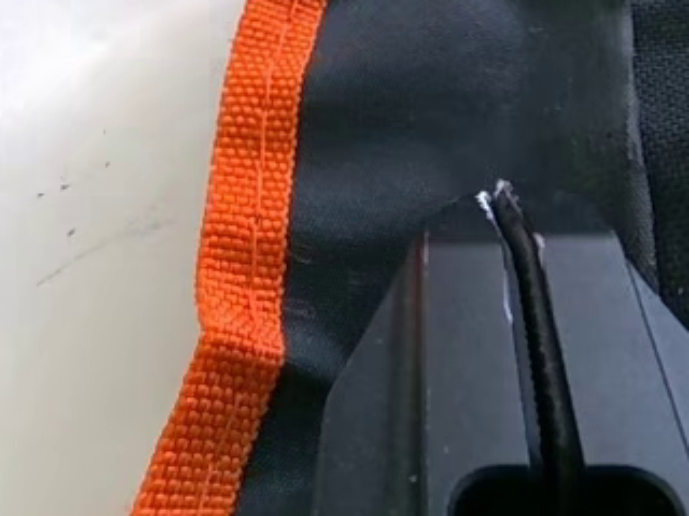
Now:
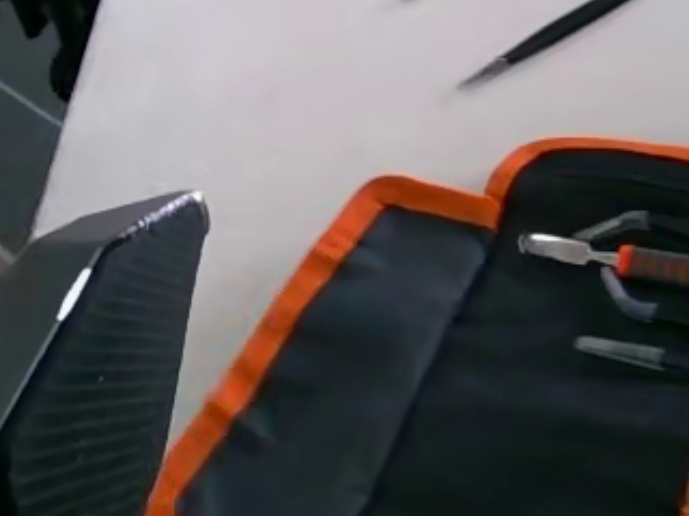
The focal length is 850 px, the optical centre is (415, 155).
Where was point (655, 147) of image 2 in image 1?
out of view
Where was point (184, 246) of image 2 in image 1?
on the gripper
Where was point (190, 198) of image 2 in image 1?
moved
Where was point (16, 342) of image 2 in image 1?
on the gripper
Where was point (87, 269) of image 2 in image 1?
on the gripper
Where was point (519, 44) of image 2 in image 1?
out of view
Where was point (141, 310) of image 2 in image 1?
on the gripper
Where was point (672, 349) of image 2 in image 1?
out of view
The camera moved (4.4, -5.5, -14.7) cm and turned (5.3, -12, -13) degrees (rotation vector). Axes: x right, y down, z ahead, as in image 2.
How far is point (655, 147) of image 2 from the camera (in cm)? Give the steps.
Match in image 1: out of view, so can't triangulate
Estimated depth ~ 28.0 cm
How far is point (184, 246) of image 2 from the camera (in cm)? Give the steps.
Match in image 1: it moves with the camera, so can't triangulate
Estimated depth ~ 9.6 cm
